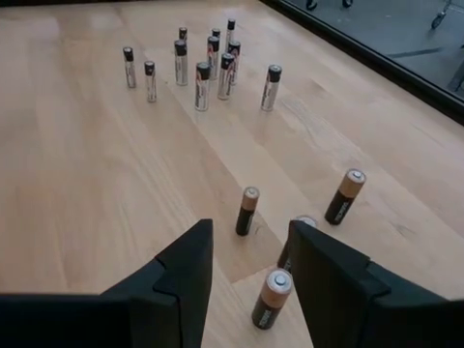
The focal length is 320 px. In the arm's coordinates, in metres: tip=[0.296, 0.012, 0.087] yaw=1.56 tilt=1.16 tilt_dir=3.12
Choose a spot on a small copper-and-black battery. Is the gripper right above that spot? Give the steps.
Small copper-and-black battery: pixel (275, 291)
Where the gripper would land: (237, 333)
Offset right in the picture ≈ 0.016 m
Offset up in the picture ≈ 0.003 m
Picture right, in the arm's axes = (cos(yaw), sin(yaw)) = (cos(1.56), sin(1.56)) = (0.011, 1.000)
Picture up, in the arm's axes = (-sin(yaw), cos(yaw)) = (-1.000, 0.011)
Move = offset right × picture right + offset up × picture up = 0.016 × (0.011, 1.000) + 0.003 × (-1.000, 0.011) = (-0.003, 0.016) m
Target = tip + move = (0.296, 0.012) + (-0.003, 0.016) = (0.293, 0.028) m
Distance to move = √((-0.003)² + 0.016²) = 0.016 m
Lined up (within 0.02 m)? 0.016 < 0.02, so yes
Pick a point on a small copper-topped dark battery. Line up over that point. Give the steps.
Small copper-topped dark battery: pixel (353, 180)
Where the gripper would land: (237, 333)
Offset right in the picture ≈ 0.076 m
Offset up in the picture ≈ 0.083 m
Picture right, in the arm's axes = (cos(yaw), sin(yaw)) = (cos(1.56), sin(1.56)) = (0.011, 1.000)
Picture up, in the arm's axes = (-sin(yaw), cos(yaw)) = (-1.000, 0.011)
Move = offset right × picture right + offset up × picture up = 0.076 × (0.011, 1.000) + 0.083 × (-1.000, 0.011) = (-0.082, 0.077) m
Target = tip + move = (0.296, 0.012) + (-0.082, 0.077) = (0.214, 0.089) m
Distance to move = √((-0.082)² + 0.077²) = 0.112 m
Lined up before moving (within 0.02 m)? 0.112 ≥ 0.02, so no
